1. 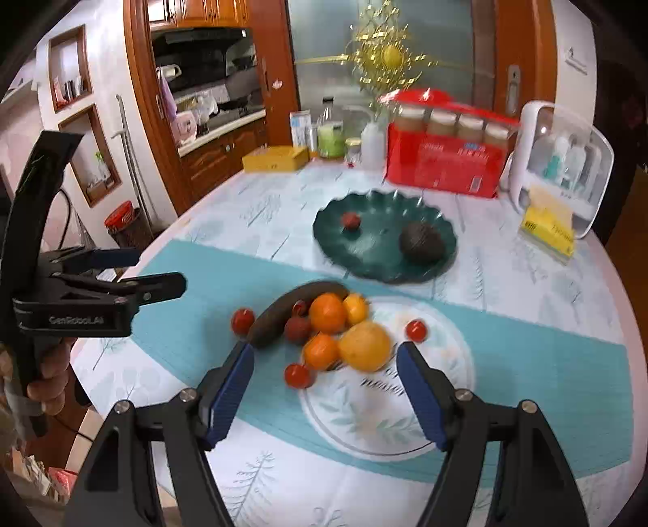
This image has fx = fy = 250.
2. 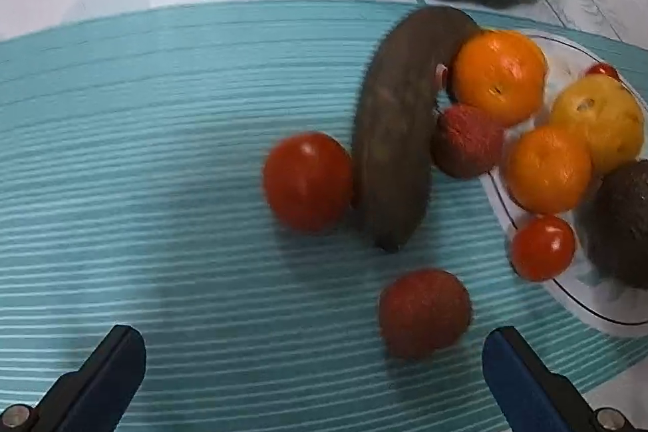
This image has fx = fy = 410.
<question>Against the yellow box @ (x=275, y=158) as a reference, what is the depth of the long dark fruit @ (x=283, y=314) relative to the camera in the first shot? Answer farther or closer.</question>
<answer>closer</answer>
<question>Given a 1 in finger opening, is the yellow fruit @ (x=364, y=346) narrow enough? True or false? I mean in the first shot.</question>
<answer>false</answer>
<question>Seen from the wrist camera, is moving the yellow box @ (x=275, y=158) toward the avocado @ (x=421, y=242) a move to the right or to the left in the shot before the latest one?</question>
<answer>right</answer>
